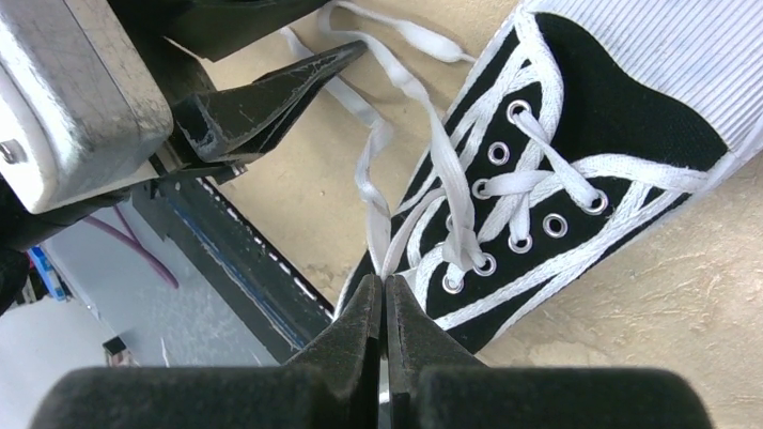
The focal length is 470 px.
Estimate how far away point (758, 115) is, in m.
0.124
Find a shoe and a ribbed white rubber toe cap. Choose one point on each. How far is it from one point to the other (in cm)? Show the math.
Shoe: at (649, 69), depth ≈ 13.3 cm
Ribbed white rubber toe cap: at (715, 34), depth ≈ 12.0 cm
Gap in the image plane ≈ 1.1 cm
Depth gap = 13.3 - 12.0 = 1.3 cm
Distance = √(gap in the image plane² + depth gap²) = √(1.1² + 1.3²) = 1.7 cm
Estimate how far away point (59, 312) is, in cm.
247.7
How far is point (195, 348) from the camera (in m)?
0.569
